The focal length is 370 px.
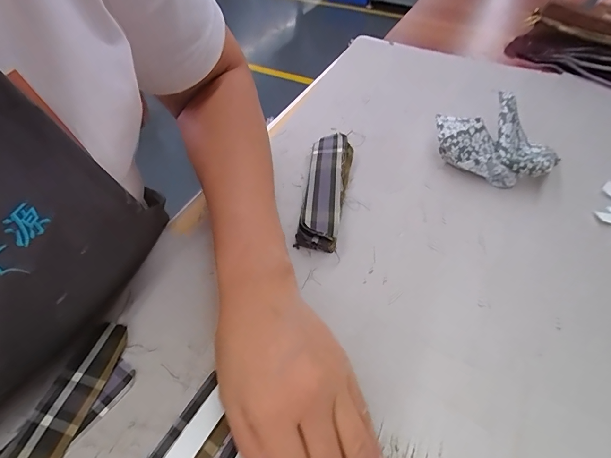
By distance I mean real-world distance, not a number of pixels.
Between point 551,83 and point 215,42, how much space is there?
0.513 meters

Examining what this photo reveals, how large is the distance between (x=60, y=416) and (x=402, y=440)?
0.701ft

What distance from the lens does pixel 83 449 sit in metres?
0.222

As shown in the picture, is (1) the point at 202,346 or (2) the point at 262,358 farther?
(1) the point at 202,346

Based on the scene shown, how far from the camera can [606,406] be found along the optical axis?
25.3 centimetres

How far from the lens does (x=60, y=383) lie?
24.2 centimetres

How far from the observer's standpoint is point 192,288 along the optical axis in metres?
0.296

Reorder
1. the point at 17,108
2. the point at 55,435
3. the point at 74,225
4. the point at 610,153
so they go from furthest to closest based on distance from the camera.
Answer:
the point at 610,153, the point at 55,435, the point at 74,225, the point at 17,108

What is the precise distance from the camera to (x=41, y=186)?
0.585 ft

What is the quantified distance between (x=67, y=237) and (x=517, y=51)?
26.91 inches

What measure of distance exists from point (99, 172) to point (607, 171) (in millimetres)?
701

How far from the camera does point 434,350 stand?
277 millimetres

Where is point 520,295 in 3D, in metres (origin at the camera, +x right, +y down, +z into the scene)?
(0.178, 0.055, 0.307)

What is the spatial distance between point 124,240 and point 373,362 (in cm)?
18.9

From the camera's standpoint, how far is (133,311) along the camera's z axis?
28.0 centimetres

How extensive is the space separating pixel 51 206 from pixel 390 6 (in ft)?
8.580

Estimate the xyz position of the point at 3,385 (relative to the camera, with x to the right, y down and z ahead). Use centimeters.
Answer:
(-17.1, 8.9, 21.0)

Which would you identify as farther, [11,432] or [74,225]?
[11,432]

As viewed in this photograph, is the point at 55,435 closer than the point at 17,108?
No

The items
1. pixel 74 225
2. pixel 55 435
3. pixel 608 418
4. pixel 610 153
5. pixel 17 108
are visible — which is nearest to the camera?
pixel 17 108

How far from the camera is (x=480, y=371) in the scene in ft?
0.868

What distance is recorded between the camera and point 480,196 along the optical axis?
39.1cm

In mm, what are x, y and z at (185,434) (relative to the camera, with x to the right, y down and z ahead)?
(-75, 128, 231)
